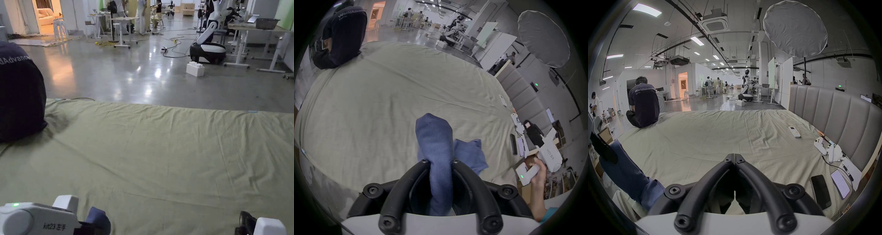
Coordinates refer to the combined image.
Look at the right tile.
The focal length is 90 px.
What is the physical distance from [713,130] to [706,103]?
152.76 inches

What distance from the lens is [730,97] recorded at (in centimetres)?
521.7

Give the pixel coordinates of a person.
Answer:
[643,103]

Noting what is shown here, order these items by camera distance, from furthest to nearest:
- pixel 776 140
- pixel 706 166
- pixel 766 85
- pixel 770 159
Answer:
1. pixel 766 85
2. pixel 776 140
3. pixel 770 159
4. pixel 706 166

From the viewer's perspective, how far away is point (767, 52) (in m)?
4.643

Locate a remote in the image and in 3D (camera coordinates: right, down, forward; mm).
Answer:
[794,131], at (412, 100, 508)

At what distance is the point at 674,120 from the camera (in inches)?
30.36

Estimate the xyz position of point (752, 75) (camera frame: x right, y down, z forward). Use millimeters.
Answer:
(1426, -3488, 6506)

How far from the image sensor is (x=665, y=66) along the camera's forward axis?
5022mm

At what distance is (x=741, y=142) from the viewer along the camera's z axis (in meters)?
0.473

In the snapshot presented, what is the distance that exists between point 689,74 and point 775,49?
722.1cm

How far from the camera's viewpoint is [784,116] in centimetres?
82.7

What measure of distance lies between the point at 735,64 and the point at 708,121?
24.996 ft

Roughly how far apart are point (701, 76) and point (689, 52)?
257.4 centimetres

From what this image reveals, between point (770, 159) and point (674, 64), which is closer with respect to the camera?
point (770, 159)

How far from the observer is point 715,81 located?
21.364 feet

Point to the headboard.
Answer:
[842,114]

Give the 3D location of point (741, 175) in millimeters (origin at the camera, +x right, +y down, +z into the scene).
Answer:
(6, 58, 75)

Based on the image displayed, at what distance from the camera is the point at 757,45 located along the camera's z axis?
5.010 metres

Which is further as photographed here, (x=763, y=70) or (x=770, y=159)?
(x=763, y=70)
